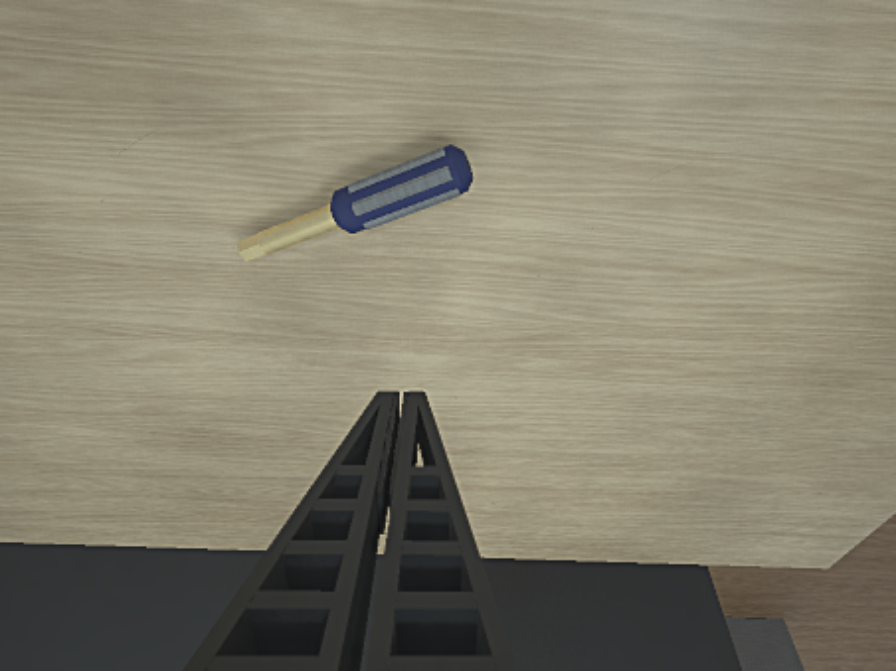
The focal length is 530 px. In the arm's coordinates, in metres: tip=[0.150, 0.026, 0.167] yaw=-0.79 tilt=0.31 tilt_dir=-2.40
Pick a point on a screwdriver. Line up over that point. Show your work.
Screwdriver: at (372, 200)
Where the gripper would land: (424, 207)
Gap right in the picture ≈ -0.018 m
Gap up in the picture ≈ 0.005 m
Picture right, in the arm's axes = (cos(yaw), sin(yaw)) = (cos(-0.79), sin(-0.79)) = (0.704, -0.710)
Picture up, in the arm's axes = (-sin(yaw), cos(yaw)) = (0.710, 0.704)
Move = gap right · picture right + gap up · picture up = -0.018 · (0.704, -0.710) + 0.005 · (0.710, 0.704) = (-0.009, 0.016) m
New position = tip + move = (0.150, 0.026) + (-0.009, 0.016) = (0.141, 0.042) m
Distance to move = √((-0.009)² + 0.016²) = 0.018 m
Already lined up (within 0.02 m)? 0.018 < 0.02, so yes
